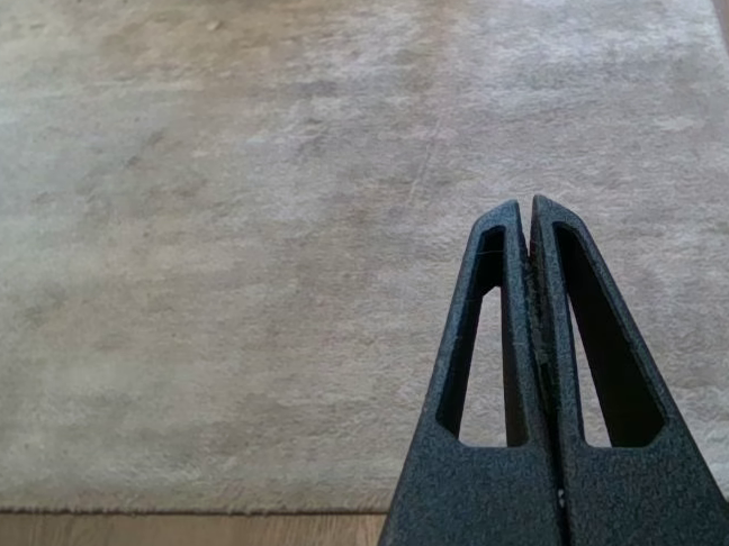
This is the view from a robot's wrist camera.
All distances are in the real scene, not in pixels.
Going straight from the spot at pixel [725, 185] to the spot at pixel [208, 339] covers 675 mm.
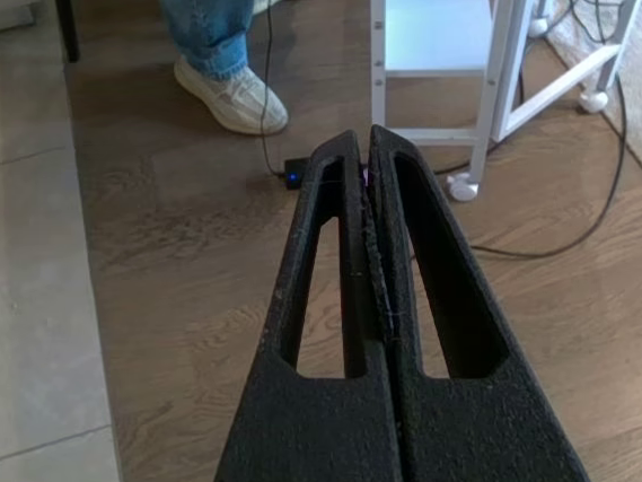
Going straight from the spot at pixel [56, 360] to the spot at pixel [32, 134] covers 514 mm.
